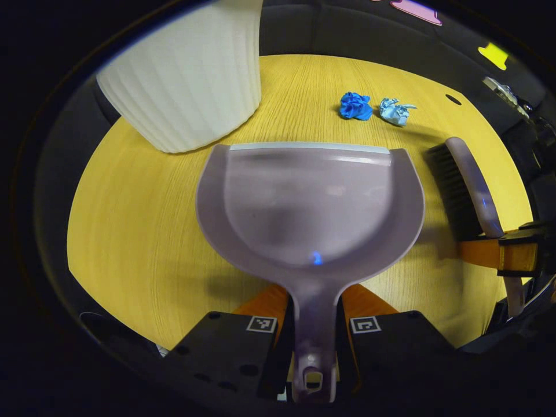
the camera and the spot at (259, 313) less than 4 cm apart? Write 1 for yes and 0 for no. 0
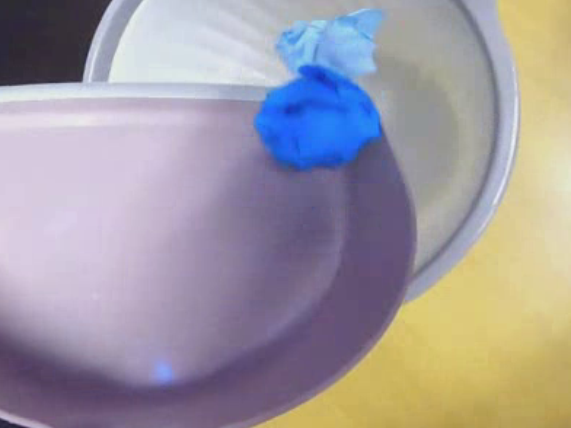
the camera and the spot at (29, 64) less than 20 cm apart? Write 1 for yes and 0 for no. 0
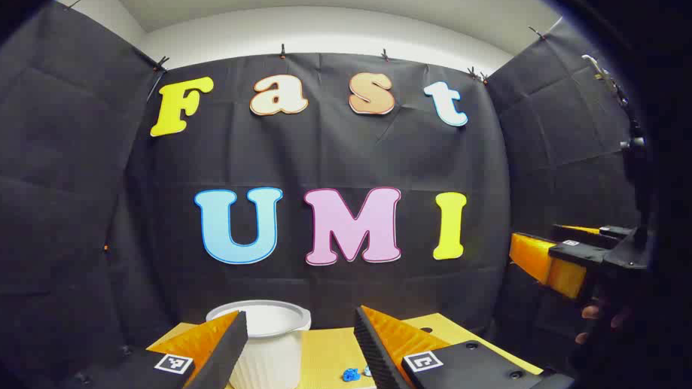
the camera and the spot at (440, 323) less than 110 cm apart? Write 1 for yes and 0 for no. 1
